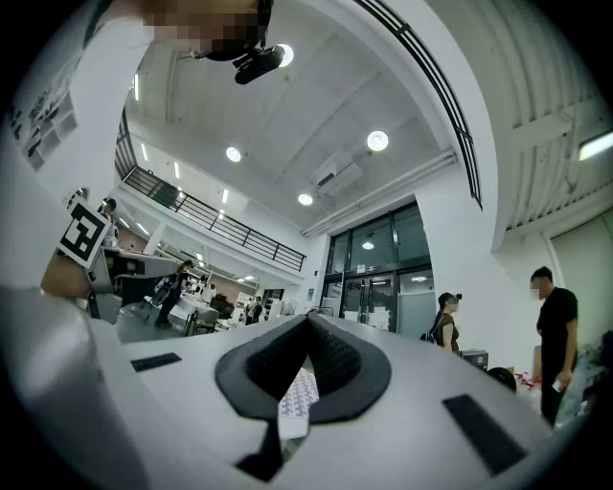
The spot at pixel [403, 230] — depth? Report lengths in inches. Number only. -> 145.0
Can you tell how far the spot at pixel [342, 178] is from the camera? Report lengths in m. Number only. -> 4.285
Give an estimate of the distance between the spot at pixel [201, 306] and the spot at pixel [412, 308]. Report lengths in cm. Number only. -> 463.7
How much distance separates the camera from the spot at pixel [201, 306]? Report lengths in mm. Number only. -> 2528
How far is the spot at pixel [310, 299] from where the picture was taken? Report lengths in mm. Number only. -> 4893
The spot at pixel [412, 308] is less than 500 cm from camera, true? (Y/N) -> Y
